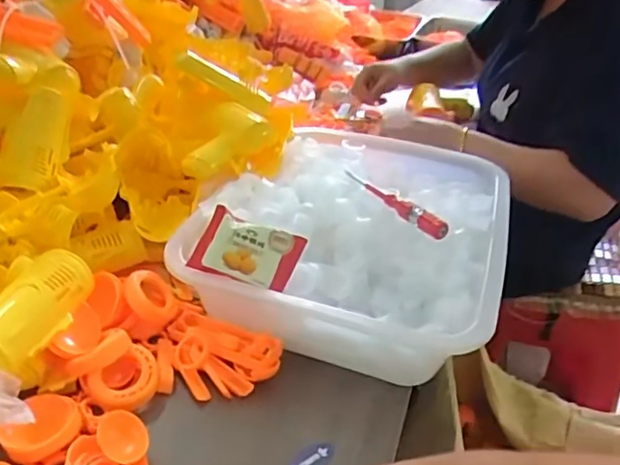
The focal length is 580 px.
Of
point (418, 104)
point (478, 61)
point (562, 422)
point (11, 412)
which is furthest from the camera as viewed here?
point (478, 61)

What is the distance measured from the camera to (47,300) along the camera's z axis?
1.512 ft

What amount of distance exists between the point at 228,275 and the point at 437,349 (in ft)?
0.589

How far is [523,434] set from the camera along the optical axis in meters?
0.798

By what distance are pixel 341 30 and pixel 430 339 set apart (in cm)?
102.8

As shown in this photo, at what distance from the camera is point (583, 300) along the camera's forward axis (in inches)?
42.45

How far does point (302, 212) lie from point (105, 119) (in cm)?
31.4

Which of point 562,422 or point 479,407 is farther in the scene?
point 479,407

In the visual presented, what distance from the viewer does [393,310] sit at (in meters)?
0.527

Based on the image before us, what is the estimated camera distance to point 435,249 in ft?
1.872

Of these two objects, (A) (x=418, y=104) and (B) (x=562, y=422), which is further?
(A) (x=418, y=104)

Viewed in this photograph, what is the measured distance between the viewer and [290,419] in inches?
18.63

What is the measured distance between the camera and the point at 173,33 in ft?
3.332

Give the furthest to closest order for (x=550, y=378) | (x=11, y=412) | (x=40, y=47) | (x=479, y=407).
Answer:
1. (x=550, y=378)
2. (x=479, y=407)
3. (x=40, y=47)
4. (x=11, y=412)

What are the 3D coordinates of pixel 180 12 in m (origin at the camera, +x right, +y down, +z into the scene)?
(-0.224, -0.381, 0.998)

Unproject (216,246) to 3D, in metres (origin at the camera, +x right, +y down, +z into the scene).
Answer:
(-0.080, 0.012, 0.493)

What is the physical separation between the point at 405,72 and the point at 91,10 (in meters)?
0.612

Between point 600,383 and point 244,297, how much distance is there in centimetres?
106.1

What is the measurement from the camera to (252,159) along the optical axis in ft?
2.183

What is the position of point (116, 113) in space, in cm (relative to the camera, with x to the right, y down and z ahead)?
(-24.2, -14.9, 71.4)

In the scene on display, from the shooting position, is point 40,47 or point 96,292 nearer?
point 96,292

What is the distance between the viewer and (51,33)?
672 mm

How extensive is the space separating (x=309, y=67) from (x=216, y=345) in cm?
82.1
